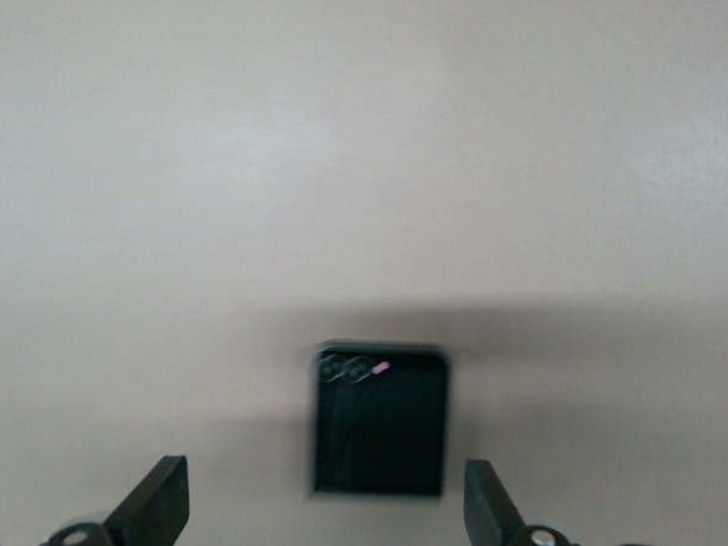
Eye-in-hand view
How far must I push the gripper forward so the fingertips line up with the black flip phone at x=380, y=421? 9.0 cm
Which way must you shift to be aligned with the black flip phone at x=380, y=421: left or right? right
